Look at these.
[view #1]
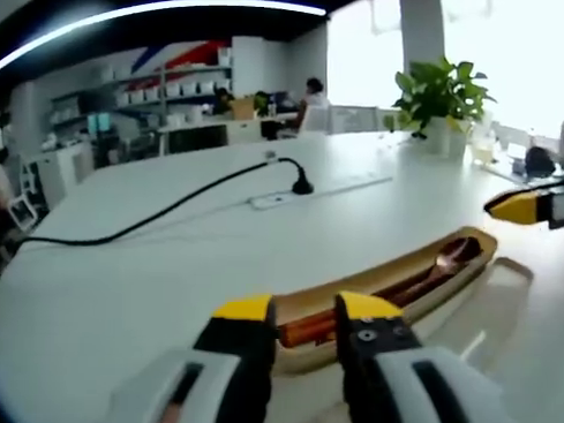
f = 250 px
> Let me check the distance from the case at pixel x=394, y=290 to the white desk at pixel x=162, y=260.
224 mm
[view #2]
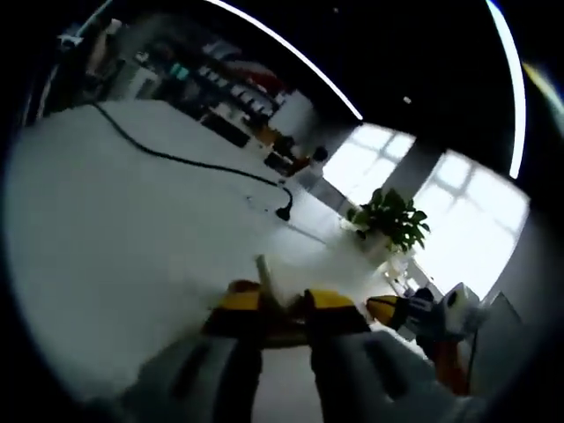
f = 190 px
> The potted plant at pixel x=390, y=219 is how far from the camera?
810 mm
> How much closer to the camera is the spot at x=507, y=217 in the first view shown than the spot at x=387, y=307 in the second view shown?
67 mm
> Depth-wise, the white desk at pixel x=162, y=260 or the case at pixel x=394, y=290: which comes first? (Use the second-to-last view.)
the case
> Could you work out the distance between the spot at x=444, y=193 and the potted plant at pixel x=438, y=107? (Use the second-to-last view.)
494 mm
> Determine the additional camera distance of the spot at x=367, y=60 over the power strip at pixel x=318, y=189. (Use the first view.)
2369 mm
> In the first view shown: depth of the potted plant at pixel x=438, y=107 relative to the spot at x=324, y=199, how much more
271 mm
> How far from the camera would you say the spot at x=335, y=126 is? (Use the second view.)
4546 mm
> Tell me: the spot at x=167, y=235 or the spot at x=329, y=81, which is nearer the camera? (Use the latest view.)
the spot at x=167, y=235
